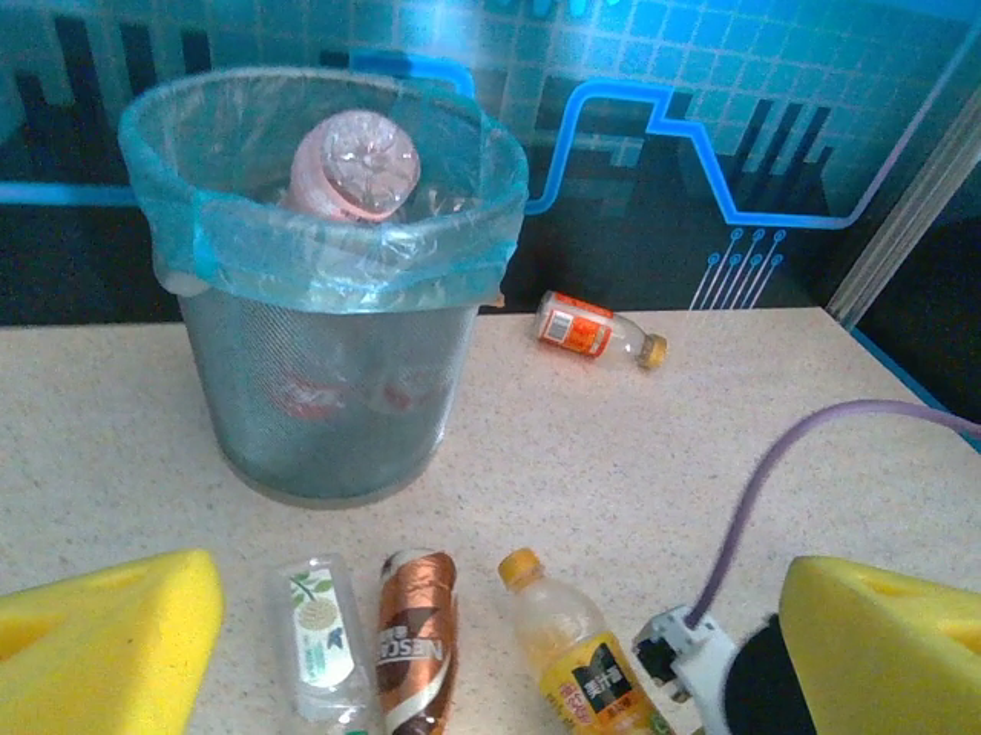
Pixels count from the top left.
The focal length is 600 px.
The gripper lines up with the cap at (518, 562) by moving to the right.
As seen in the photo, from the gripper the plastic bottle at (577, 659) is off to the right.
